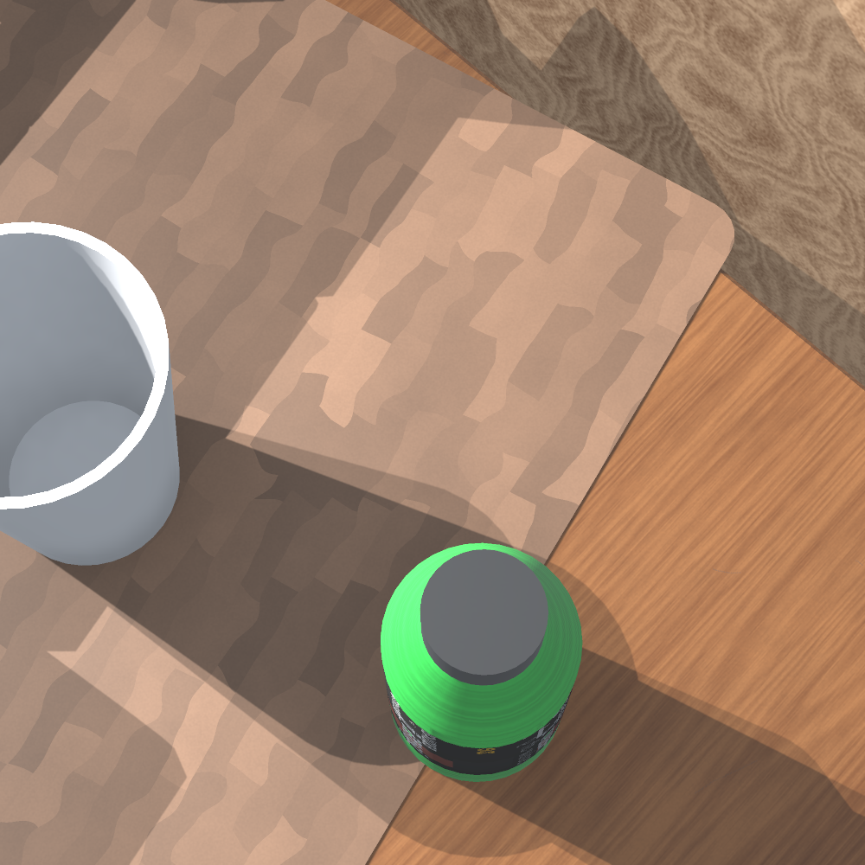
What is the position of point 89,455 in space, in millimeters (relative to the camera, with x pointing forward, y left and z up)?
(533, 103, -7)

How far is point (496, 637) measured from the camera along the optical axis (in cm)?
41.1

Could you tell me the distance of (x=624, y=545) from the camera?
1.733 feet

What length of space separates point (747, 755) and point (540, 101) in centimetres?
76.0

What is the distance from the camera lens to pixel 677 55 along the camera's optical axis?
101.7 cm

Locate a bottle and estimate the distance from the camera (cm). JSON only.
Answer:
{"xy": [479, 660], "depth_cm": 41.0}

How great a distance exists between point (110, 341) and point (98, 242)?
52 mm

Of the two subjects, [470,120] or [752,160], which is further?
[752,160]

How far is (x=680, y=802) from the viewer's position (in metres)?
0.504

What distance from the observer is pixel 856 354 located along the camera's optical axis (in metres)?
1.130

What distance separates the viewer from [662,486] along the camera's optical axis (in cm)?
53.4

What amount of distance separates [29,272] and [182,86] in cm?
13.2

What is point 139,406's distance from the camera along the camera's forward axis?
1.739 feet

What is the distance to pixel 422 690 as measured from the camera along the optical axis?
432 millimetres

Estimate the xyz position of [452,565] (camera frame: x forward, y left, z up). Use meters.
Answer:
(0.417, -0.005, -0.031)

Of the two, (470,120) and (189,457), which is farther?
(470,120)

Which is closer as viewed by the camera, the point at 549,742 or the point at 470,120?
the point at 549,742

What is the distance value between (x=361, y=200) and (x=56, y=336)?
0.376 ft
